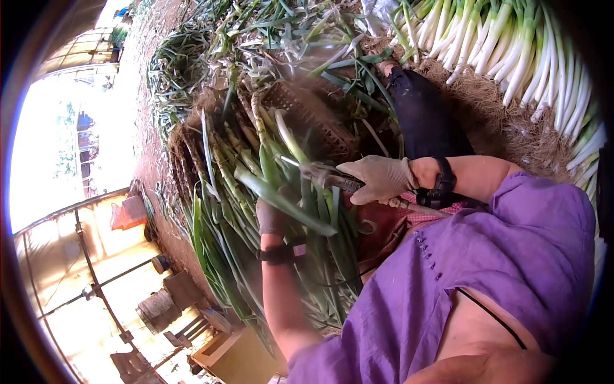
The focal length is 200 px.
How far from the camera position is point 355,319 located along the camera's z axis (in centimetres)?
23.2

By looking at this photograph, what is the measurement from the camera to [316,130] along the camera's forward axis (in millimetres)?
647

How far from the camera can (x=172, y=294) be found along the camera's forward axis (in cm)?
191.6

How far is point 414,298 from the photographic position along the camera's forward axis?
0.629 ft

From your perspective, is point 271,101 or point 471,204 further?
point 271,101

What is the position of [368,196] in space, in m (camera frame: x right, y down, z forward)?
(0.091, 0.004, 0.307)

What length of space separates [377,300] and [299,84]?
0.957 meters

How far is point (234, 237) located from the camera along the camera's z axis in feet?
1.960

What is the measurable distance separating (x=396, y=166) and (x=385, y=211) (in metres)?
0.186

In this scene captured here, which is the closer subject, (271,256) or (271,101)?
(271,256)

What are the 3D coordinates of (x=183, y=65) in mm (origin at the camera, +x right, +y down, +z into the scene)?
(-1216, -1218, 1268)

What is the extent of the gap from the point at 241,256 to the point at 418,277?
1.737 feet

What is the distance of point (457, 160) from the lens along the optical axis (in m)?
0.251

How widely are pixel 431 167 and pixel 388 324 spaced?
9.21 inches

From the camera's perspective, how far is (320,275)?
0.414 m

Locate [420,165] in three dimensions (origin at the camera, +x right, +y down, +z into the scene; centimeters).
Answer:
(16.9, -4.4, 27.1)

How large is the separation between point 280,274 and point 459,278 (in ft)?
0.965

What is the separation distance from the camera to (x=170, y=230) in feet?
7.036

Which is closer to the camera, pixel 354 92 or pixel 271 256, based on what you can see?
pixel 271 256

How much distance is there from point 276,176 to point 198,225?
360 mm

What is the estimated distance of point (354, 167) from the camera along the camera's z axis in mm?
330
